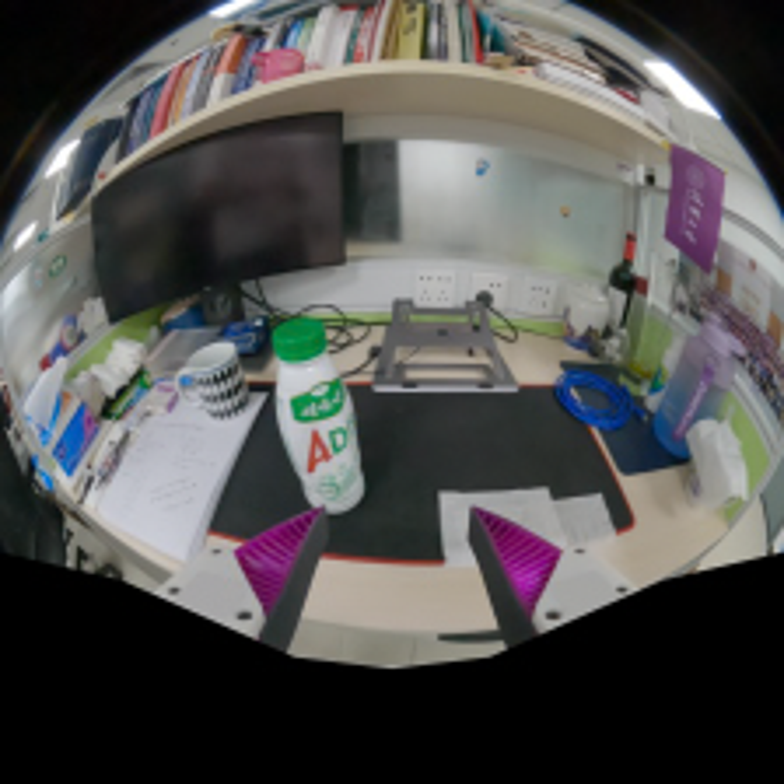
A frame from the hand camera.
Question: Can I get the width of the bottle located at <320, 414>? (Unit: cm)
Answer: Just about 6.0 centimetres.

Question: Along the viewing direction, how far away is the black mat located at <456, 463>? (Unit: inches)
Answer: Roughly 14.2 inches from the viewpoint.

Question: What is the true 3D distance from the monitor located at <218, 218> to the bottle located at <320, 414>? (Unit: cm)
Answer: Just about 46.7 centimetres.

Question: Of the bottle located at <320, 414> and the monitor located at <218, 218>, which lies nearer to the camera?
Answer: Should be the bottle.

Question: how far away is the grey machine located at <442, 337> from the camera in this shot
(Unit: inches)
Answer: About 21.1 inches.

